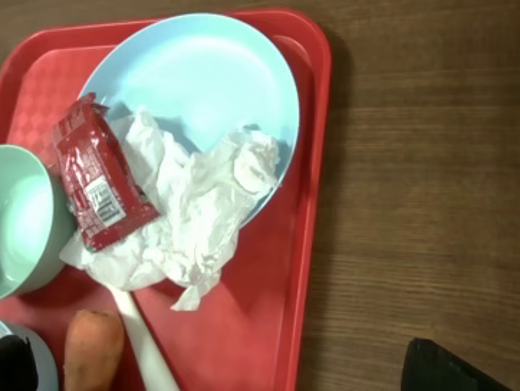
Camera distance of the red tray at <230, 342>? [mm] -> 303 millimeters
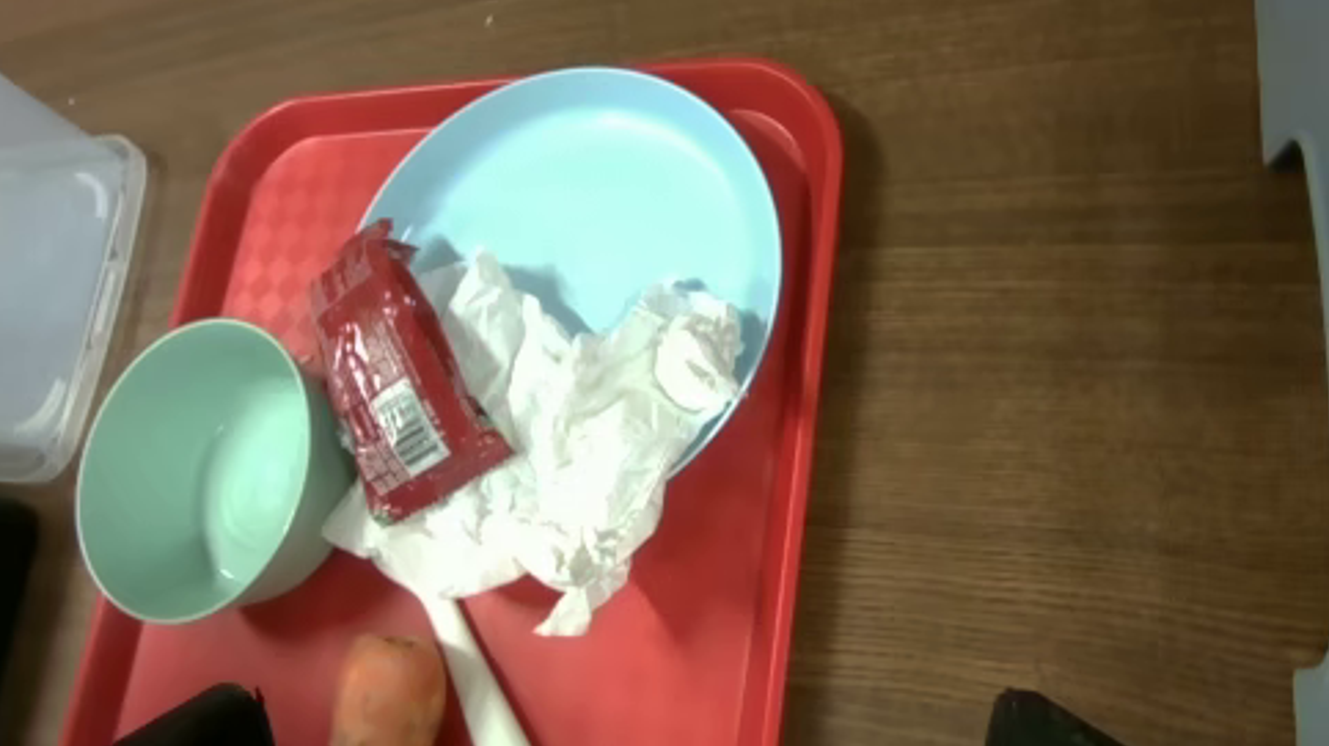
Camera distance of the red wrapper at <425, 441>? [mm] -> 316 millimeters
